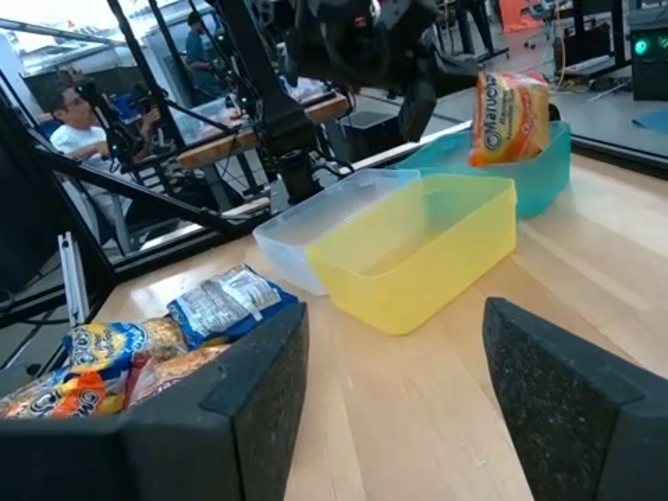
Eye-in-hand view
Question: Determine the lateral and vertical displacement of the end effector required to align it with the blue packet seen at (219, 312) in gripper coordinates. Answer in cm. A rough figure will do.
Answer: The in-plane displacement from the gripper axis to the blue packet seen at (219, 312) amounts to 15 cm to the left and 17 cm down.

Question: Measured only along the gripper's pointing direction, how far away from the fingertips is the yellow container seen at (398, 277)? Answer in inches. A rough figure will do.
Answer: Estimated 9 in.

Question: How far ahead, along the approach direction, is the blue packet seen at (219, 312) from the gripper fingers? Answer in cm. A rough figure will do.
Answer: Roughly 32 cm.

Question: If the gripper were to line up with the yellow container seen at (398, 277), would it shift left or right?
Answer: The yellow container seen at (398, 277)? right.

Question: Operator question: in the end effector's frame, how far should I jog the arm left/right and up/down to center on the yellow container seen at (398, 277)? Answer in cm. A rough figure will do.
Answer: It's 3 cm to the right and 9 cm down.

